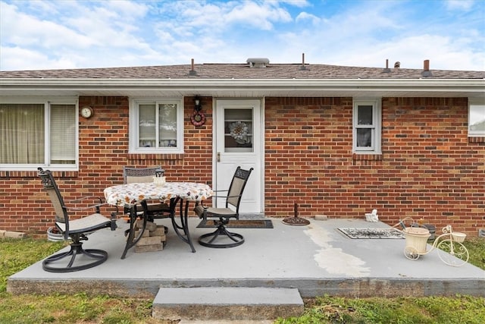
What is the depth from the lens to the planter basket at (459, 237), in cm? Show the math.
Edge pixels: (452, 235), (466, 235)
True span across the view ≈ 19.4 cm
Span in pixels = 466 - 452 = 14 px
Focal length ≈ 280 px
Depth = focal length · true span / span in pixels = 280 · 19.4 / 14 = 388.0 cm
